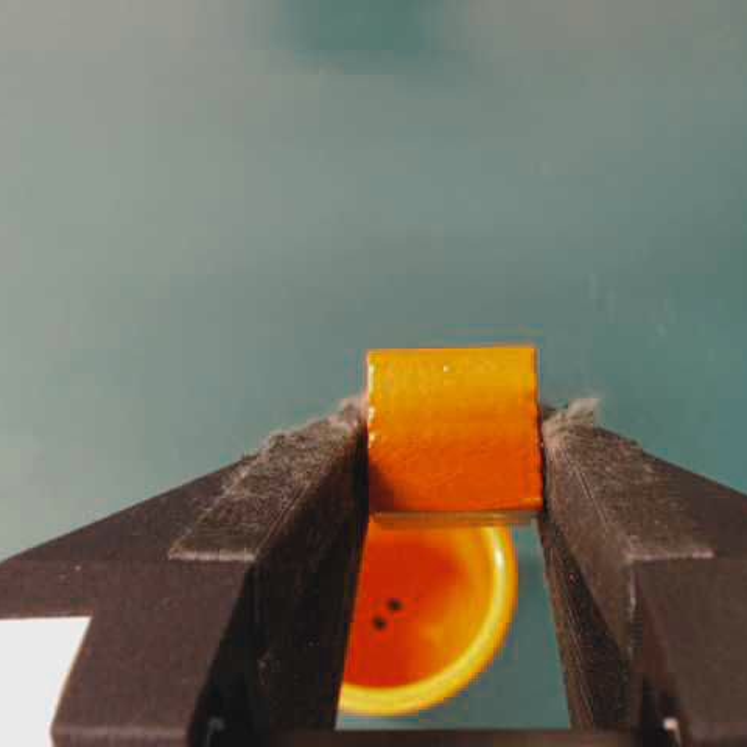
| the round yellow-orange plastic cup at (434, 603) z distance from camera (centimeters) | 27.7 |
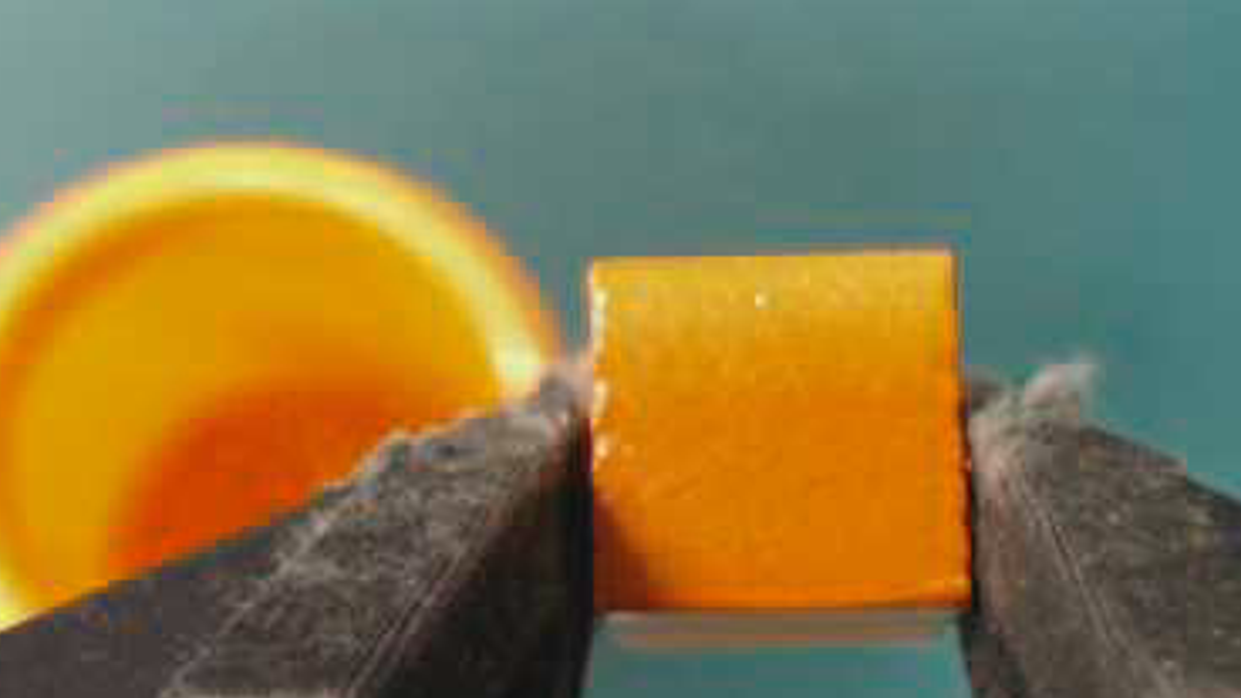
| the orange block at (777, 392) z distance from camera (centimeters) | 15.2 |
